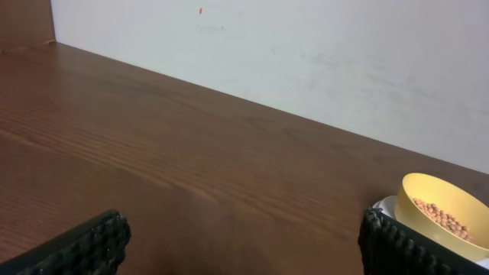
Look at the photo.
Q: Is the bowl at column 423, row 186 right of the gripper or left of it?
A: Right
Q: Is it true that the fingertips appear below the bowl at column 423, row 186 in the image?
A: Yes
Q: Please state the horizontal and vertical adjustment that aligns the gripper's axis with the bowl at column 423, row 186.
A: 9.8 inches to the right, 5.5 inches down
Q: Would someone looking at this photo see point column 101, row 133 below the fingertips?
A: No
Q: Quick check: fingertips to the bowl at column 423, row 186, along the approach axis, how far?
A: 8.2 inches
